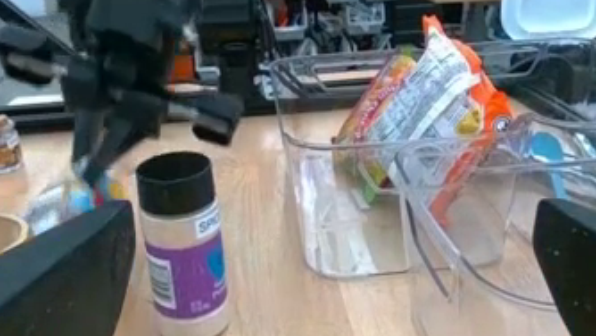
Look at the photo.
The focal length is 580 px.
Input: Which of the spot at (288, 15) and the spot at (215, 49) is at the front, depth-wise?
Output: spot at (215, 49)
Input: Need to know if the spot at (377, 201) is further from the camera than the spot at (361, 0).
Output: No.
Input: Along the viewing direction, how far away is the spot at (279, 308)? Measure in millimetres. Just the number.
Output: 395
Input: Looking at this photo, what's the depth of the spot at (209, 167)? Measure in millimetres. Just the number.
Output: 332
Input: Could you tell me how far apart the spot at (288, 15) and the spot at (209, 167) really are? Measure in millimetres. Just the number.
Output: 2320
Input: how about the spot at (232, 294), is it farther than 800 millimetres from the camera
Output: No.
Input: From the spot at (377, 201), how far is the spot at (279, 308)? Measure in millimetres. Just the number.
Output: 99
